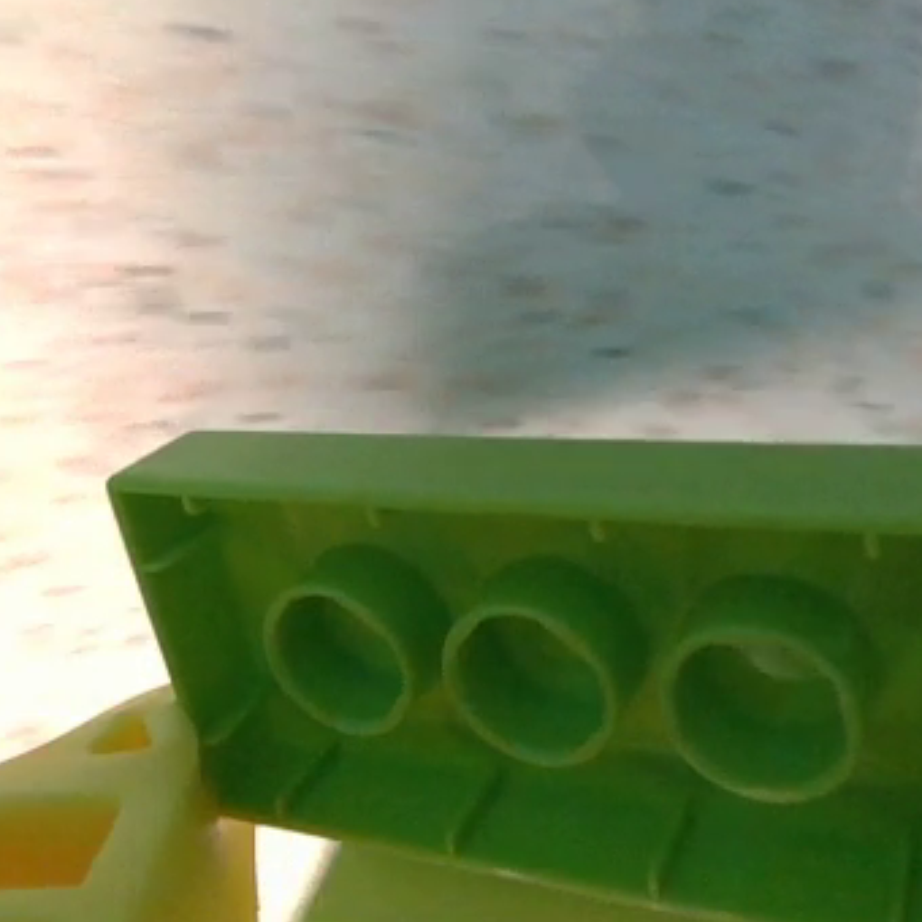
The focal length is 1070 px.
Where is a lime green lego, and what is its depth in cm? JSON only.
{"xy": [673, 673], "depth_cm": 7.1}
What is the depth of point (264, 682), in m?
0.09
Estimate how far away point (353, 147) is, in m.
0.11
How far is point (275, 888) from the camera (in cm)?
14.3
